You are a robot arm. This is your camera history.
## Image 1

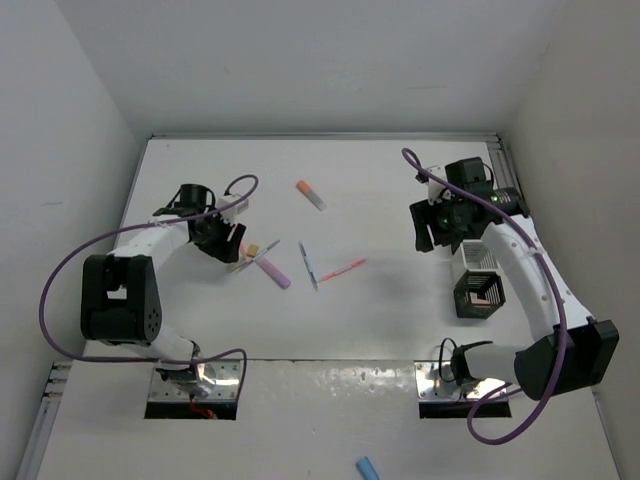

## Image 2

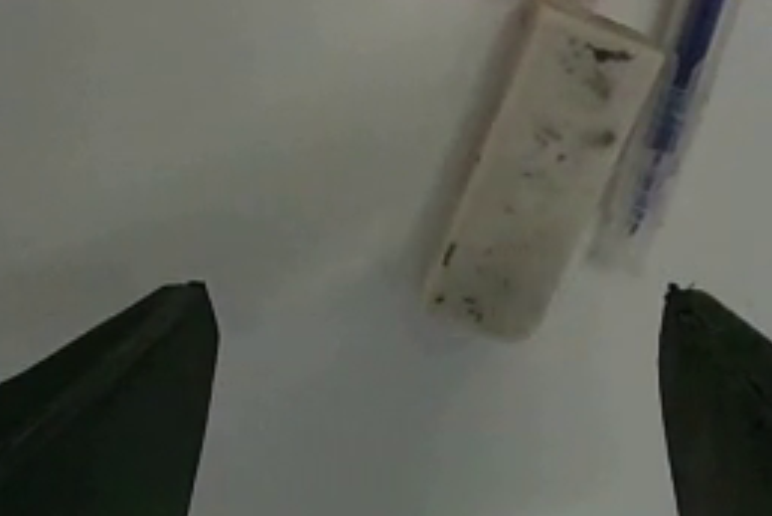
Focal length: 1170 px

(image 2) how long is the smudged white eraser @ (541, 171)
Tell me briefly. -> Along its longest axis, the smudged white eraser @ (541, 171) measures 2.2 in.
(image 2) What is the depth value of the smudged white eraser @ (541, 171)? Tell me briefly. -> The smudged white eraser @ (541, 171) has a depth from the camera of 7.4 in.
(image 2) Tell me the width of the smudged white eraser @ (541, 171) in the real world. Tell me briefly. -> The smudged white eraser @ (541, 171) has a width of 0.9 in.
